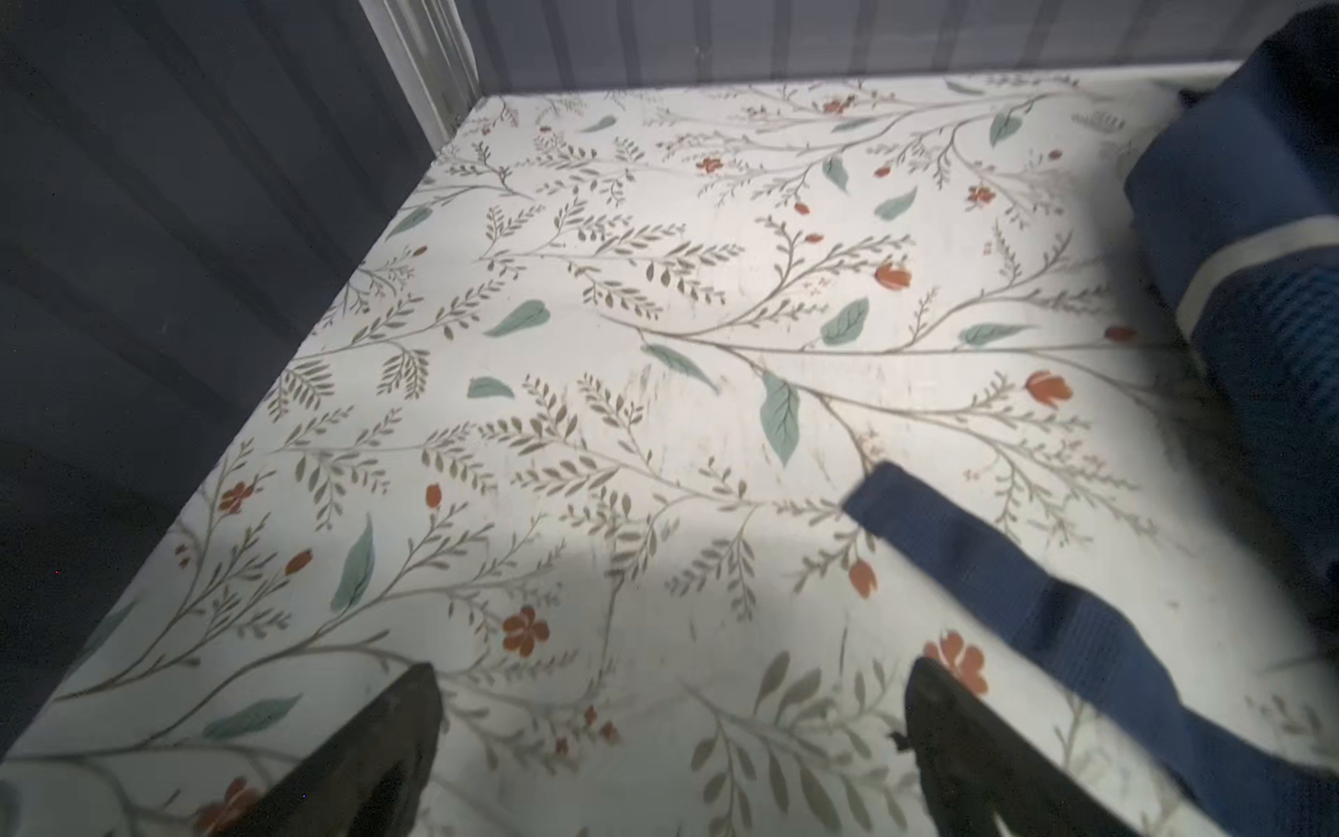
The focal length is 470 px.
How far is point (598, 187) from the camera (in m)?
0.28
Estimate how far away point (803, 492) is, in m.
0.16
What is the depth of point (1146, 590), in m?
0.14
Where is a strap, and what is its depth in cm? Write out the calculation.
Pixel: (1071, 652)
Opposite edges: (1073, 692), (1127, 620)
Size in the image = √((1127 - 1073)² + (692 - 620)²) = 90 px
Real size ≈ 2.2 cm
Distance = focal length × real size / size in the image = 470 × 2.2 / 90 = 11.5 cm
